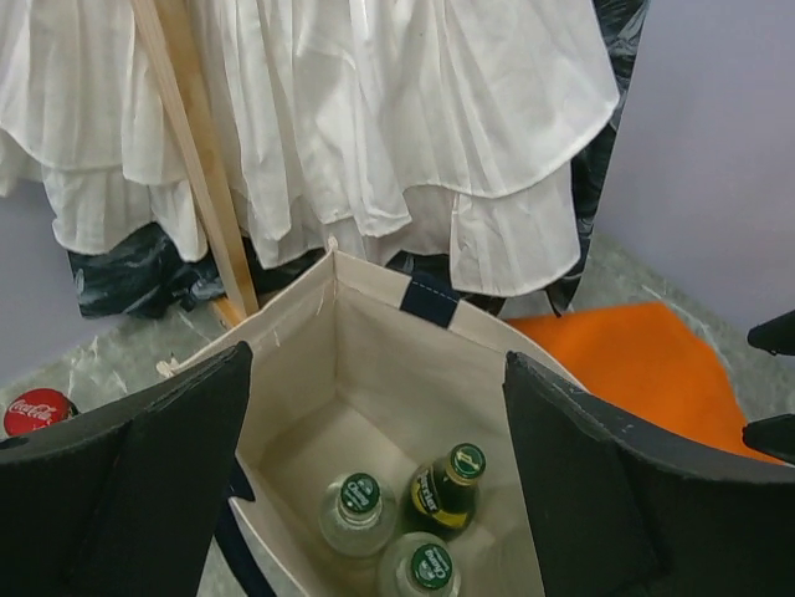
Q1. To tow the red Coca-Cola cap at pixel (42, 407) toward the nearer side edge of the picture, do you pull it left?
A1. yes

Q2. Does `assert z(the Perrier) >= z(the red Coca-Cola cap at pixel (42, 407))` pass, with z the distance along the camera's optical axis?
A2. yes

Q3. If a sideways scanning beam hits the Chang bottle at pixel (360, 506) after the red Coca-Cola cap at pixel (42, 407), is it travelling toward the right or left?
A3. right

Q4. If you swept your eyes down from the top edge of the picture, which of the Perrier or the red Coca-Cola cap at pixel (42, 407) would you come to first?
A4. the red Coca-Cola cap

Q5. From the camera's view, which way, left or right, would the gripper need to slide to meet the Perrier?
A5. right

